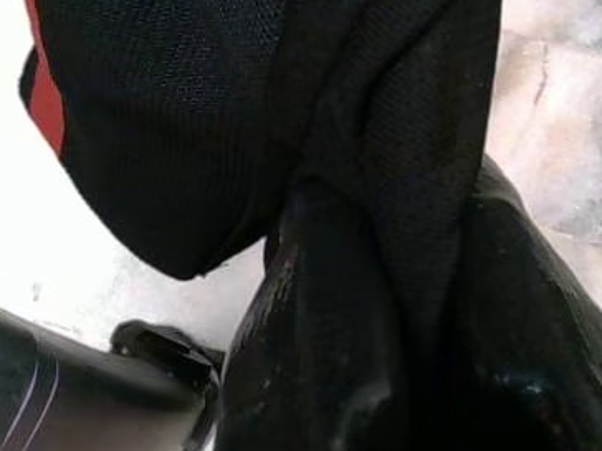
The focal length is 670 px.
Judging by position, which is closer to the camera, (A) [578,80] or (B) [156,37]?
(B) [156,37]

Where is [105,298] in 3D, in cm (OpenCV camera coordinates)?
(-23.2, 8.8, 81.0)

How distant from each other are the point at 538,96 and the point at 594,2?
0.172 metres

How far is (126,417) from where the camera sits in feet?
1.179

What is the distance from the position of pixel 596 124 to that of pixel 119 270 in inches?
25.09

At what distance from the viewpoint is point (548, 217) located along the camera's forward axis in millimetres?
825

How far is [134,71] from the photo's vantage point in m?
0.095

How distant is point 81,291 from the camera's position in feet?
2.670

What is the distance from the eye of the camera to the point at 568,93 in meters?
0.869

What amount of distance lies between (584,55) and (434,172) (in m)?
0.930

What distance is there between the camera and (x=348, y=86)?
0.215ft

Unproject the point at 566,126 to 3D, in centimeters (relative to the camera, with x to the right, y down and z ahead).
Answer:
(35.1, -13.1, 85.6)

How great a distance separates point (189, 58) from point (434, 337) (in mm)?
48

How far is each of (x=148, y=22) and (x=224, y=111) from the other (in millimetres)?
16

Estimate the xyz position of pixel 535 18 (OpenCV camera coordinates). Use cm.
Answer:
(32.6, -28.8, 90.6)

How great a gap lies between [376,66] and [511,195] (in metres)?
0.020

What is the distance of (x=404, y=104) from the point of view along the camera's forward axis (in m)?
0.062

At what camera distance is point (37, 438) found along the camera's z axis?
300 mm

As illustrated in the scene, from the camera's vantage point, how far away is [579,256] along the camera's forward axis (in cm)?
80.7
